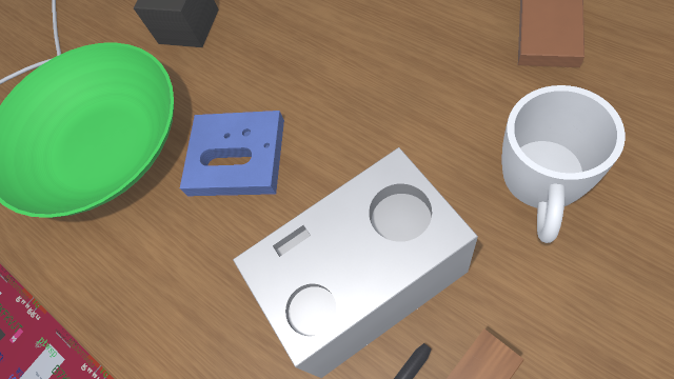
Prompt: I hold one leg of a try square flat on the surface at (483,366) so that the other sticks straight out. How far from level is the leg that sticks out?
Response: 90 deg.

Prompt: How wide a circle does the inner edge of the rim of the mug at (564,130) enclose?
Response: 6 cm.

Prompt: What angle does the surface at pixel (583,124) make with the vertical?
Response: 4 deg.

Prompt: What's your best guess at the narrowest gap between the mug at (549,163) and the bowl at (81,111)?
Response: 27 cm.

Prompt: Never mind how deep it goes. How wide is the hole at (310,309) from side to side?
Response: 3 cm.

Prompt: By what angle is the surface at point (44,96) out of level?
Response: 45 deg.

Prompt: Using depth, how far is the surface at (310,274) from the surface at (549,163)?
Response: 22 cm.

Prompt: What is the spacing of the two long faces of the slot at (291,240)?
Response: 1 cm.

